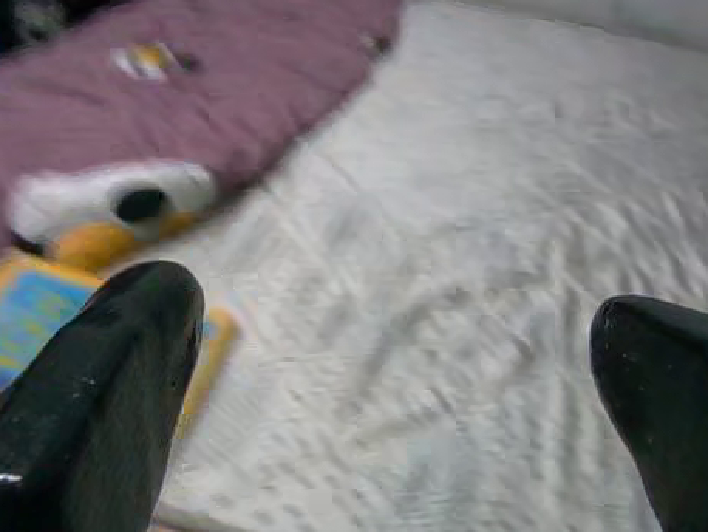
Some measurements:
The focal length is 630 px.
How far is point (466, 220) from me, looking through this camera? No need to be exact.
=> 68 centimeters
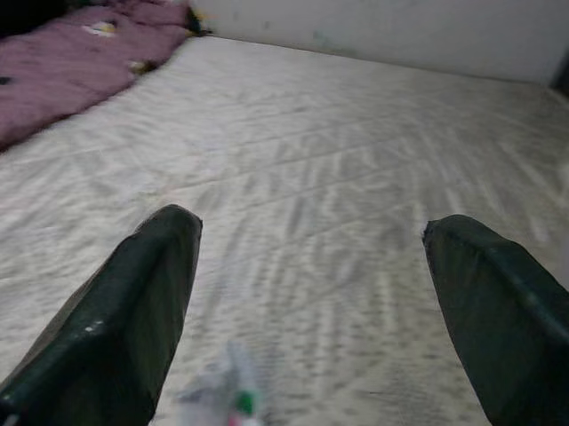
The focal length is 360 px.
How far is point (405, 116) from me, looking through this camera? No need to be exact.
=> 97 centimeters
